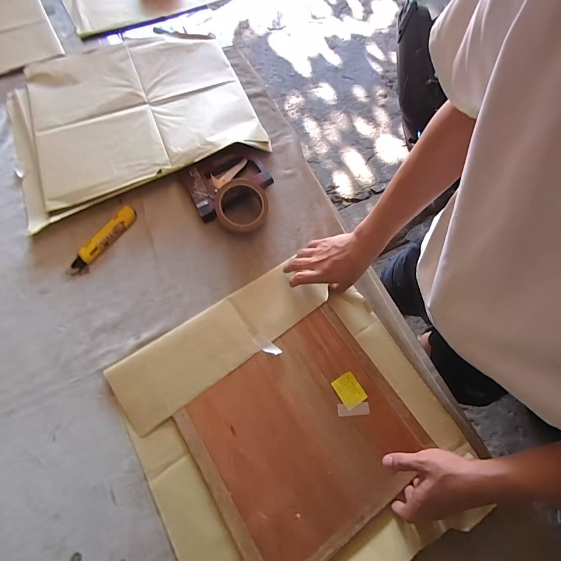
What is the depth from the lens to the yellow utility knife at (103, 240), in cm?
62.9
